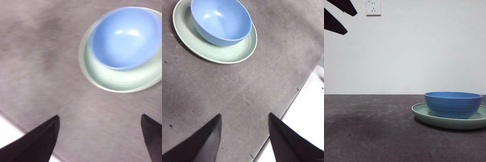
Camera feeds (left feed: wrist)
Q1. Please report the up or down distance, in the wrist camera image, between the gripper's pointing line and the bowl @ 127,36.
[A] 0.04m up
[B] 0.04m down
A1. [A] 0.04m up

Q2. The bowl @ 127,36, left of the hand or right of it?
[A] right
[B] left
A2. [A] right

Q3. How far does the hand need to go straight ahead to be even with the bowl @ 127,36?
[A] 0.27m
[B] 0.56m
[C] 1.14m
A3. [A] 0.27m

